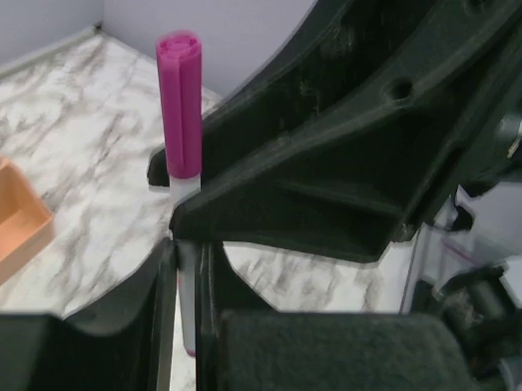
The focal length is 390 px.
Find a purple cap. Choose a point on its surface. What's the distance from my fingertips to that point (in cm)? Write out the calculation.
Where the fingertips would meet: pixel (189, 243), depth ≈ 14.9 cm
Purple cap: pixel (179, 50), depth ≈ 10.0 cm
Ahead = object depth - fingertip depth = 10.0 - 14.9 = -4.9 cm
Right of the fingertips ≈ 0.0 cm
Down from the fingertips ≈ -5.5 cm
Total distance = sqrt(ahead^2 + right^2 + down^2) = sqrt((-4.9)^2 + 0.0^2 + (-5.5)^2) = 7.4 cm
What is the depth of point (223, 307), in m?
0.080
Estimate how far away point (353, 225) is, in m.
0.143
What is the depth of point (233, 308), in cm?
8.0
